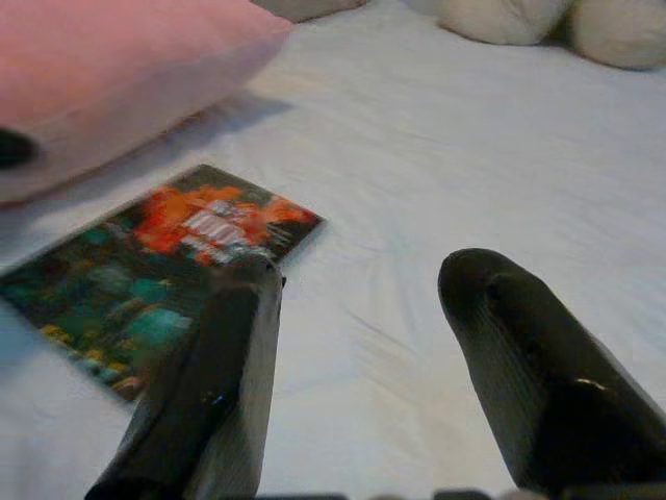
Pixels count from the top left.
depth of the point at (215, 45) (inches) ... 15.5
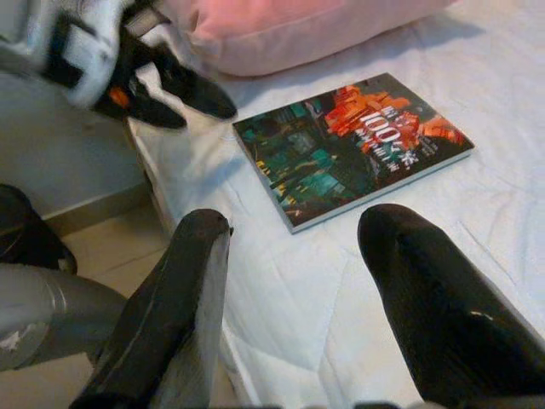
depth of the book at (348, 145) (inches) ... 13.3
